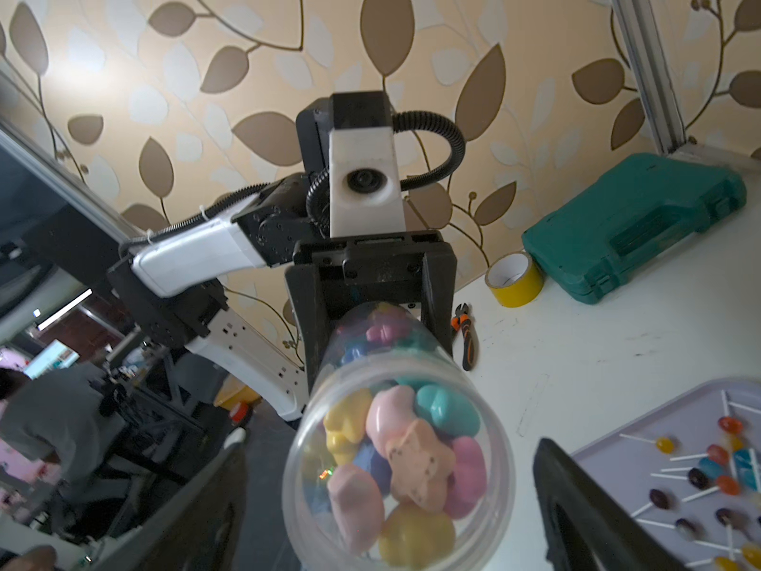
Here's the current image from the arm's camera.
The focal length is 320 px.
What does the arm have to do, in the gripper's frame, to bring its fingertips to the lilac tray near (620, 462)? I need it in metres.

0.245 right / 0.220 down / 0.158 forward

